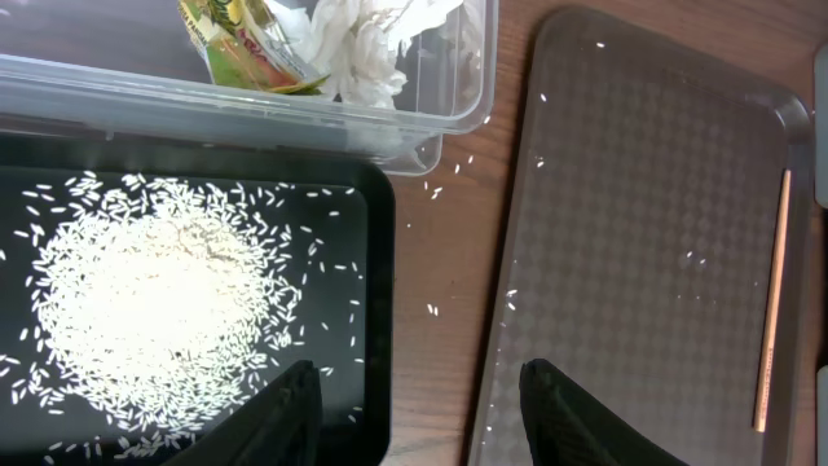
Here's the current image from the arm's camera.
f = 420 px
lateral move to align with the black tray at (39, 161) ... left 0.21m
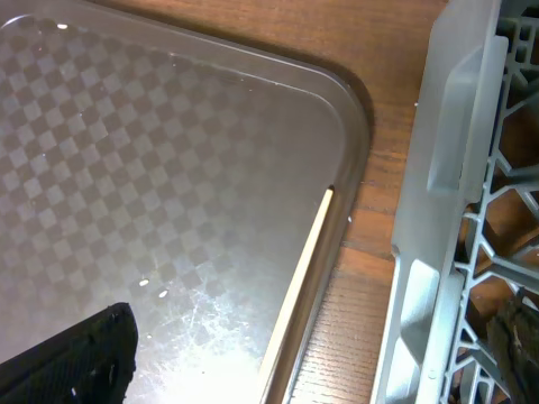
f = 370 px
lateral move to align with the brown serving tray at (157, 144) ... left 0.10m
